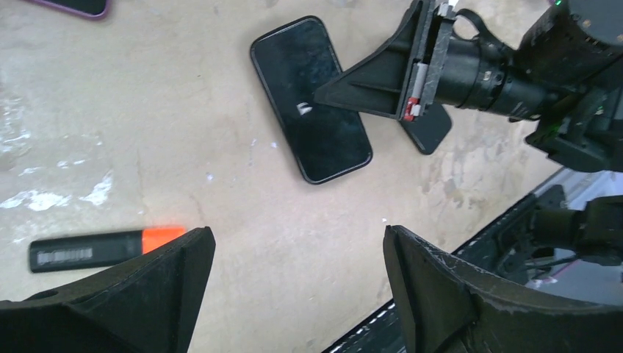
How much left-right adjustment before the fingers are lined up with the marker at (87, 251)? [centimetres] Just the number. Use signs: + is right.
-16.6

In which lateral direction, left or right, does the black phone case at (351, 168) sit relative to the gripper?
right

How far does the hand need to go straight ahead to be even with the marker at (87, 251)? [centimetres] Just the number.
3.9

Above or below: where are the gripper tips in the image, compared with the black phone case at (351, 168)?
below

